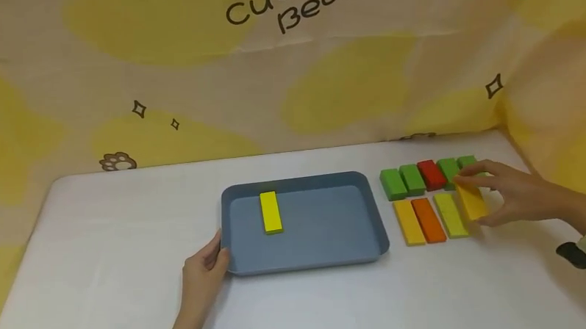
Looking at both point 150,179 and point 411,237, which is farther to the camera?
point 150,179

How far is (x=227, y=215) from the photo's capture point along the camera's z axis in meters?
0.64

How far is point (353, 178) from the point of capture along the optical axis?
27.08 inches

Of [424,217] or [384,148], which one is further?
[384,148]

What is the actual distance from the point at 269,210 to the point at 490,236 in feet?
1.24

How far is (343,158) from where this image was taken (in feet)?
2.36

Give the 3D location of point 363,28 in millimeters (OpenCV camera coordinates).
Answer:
(105, -227, 543)

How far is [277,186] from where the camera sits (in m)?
0.67

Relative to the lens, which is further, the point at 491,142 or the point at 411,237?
the point at 491,142

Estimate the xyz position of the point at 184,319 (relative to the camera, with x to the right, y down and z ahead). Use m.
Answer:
(-0.150, 0.238, 0.464)

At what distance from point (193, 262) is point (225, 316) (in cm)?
10.4

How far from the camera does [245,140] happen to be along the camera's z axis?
703 millimetres

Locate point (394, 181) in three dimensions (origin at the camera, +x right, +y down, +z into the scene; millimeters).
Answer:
(186, 36, 654)

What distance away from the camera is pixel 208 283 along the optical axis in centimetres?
50.6

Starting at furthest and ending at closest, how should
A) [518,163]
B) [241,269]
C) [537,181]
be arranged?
[518,163] > [241,269] > [537,181]

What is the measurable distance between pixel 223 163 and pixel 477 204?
0.49 m

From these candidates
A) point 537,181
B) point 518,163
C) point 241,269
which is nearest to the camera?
point 537,181

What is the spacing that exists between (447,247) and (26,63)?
73.0cm

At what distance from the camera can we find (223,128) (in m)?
0.67

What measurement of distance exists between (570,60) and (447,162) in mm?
239

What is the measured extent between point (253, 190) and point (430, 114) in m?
0.36

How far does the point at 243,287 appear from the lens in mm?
553

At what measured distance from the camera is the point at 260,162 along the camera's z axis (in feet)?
2.45
